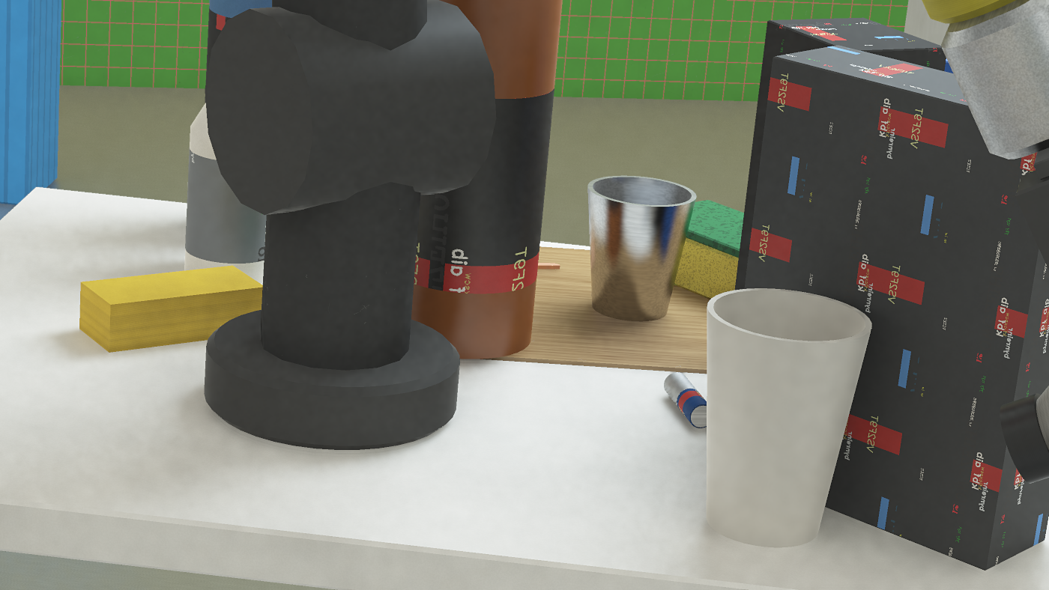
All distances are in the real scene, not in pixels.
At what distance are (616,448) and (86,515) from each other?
29.0 cm

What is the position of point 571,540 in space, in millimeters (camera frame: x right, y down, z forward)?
(23, 118, 1112)

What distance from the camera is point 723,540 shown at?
3.698ft

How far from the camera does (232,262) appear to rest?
142.4 centimetres

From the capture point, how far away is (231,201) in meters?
1.411

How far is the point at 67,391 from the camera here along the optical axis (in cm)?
123.8

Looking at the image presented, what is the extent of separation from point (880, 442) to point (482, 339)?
27.8 cm

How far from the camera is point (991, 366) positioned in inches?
43.16

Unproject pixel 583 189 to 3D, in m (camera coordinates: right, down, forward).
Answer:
(0.113, -0.202, 4.432)

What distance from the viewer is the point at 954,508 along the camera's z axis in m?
1.125

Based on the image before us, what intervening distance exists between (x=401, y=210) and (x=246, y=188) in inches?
3.15

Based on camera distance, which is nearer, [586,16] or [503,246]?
[503,246]

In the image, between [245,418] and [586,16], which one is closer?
[245,418]

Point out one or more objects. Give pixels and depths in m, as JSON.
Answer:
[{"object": "cup", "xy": [636, 244], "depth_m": 1.402}, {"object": "block", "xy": [165, 306], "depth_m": 1.311}]

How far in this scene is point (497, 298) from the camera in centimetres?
132.8

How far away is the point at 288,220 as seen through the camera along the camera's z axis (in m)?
1.190

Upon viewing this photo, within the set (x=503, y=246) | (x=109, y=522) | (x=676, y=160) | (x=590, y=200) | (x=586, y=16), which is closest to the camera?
(x=109, y=522)

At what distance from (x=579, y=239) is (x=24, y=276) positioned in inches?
107.59
